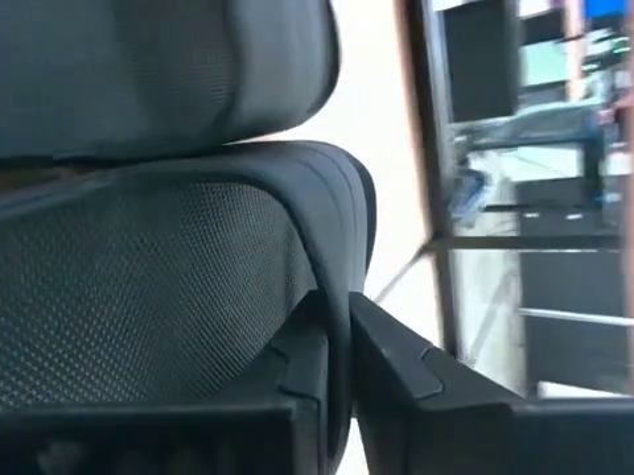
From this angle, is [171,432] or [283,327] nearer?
[171,432]

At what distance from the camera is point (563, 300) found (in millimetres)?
3589

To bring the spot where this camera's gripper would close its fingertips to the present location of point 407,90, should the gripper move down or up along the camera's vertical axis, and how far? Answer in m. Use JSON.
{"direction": "up", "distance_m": 0.124}

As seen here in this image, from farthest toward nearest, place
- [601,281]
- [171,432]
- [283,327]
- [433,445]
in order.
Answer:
[601,281] → [283,327] → [433,445] → [171,432]

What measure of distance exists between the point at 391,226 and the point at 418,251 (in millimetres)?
54

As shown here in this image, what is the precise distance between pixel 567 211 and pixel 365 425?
3.508 meters

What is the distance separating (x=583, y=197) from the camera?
3.068 meters

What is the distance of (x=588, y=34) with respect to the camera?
8.402 feet

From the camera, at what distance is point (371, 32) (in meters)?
0.264

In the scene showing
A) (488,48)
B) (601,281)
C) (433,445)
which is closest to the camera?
(433,445)

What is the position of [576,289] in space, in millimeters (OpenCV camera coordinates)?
(2097, 422, 3522)

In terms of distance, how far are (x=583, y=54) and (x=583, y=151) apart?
2.368ft

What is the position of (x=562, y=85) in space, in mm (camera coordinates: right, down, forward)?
(1502, -936, 2667)

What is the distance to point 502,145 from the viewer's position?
3.210 metres

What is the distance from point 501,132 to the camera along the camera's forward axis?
3.205 meters

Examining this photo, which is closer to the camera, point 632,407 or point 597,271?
point 632,407

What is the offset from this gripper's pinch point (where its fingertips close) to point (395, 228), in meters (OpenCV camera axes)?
(0.048, -0.025, 0.197)

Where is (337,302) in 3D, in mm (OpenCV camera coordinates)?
(4, 14, 94)

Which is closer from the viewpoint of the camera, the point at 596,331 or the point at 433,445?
the point at 433,445

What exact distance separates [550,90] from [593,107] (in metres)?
0.453

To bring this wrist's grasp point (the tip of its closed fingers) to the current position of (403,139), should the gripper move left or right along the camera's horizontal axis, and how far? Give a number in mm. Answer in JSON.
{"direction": "right", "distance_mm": 54}

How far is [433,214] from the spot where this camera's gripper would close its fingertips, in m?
0.262

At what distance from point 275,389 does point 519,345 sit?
14.609ft

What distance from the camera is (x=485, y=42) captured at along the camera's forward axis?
6.561ft

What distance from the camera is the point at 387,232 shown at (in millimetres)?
296

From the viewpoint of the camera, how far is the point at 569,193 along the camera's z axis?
3.114 meters

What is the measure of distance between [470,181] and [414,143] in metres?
0.084
